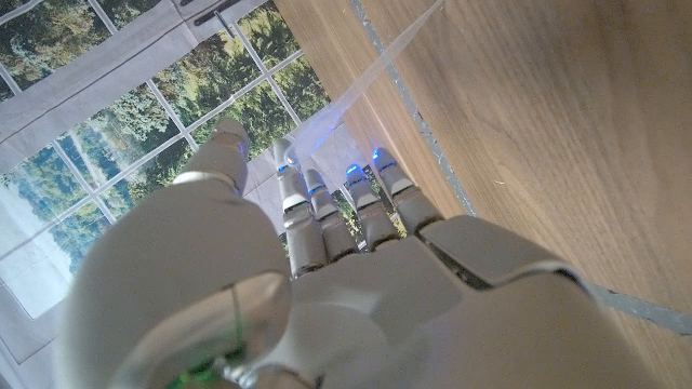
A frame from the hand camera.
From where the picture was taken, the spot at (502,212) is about 9.2 in away.
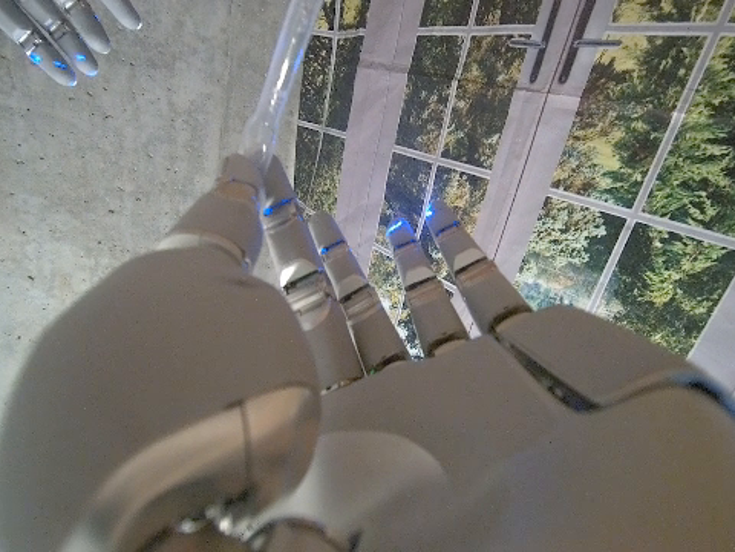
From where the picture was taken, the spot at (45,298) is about 28.8 in away.
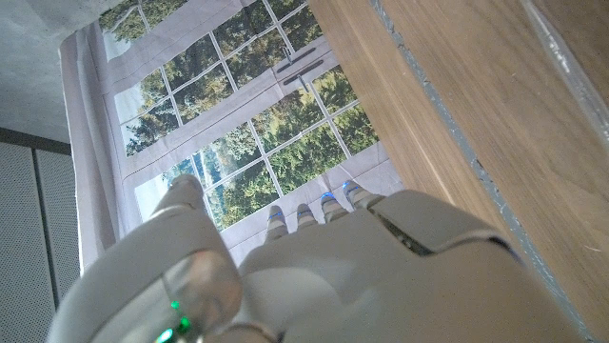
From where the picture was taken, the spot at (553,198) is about 7.0 in away.
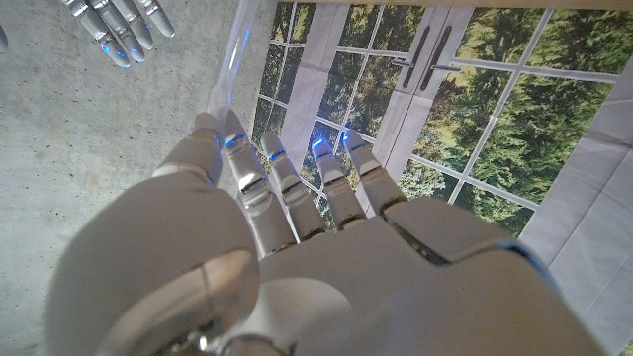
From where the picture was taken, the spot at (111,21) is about 9.3 in away.
